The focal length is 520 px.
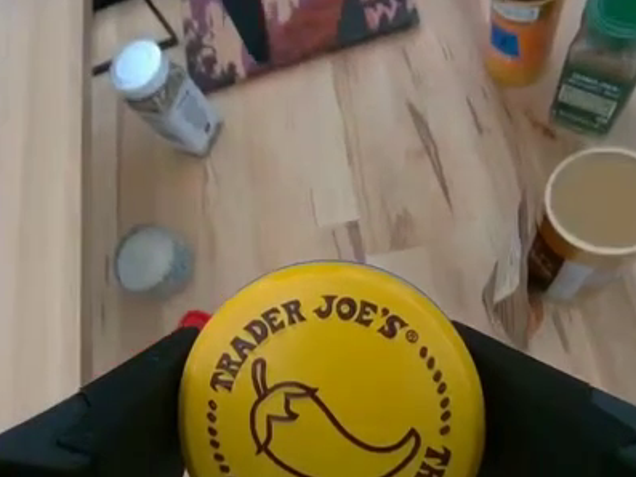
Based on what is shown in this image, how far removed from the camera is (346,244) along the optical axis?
40.9 centimetres

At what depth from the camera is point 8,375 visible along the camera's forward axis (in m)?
0.27

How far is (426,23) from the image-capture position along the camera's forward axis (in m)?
0.46

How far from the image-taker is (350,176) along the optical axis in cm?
42.8

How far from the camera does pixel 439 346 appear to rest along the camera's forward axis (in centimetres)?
7.7

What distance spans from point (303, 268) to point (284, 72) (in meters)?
0.43

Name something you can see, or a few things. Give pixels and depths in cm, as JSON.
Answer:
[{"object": "yellow-lidded jar", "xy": [332, 396], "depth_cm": 7.5}]

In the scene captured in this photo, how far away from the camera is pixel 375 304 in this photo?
0.255 ft

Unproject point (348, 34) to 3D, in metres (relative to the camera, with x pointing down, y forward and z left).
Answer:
(-0.179, 0.466, -0.026)

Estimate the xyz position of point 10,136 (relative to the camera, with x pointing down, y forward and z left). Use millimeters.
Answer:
(-68, 334, 206)

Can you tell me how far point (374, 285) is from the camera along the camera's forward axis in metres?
0.08

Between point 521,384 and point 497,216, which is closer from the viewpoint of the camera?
point 521,384

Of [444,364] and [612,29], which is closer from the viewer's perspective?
[444,364]

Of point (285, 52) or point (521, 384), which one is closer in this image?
point (521, 384)

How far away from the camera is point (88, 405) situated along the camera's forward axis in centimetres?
6.5

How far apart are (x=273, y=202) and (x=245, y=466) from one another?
36.9cm

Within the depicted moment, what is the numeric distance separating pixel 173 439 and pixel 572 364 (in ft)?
1.08

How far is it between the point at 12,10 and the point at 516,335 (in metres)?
0.42
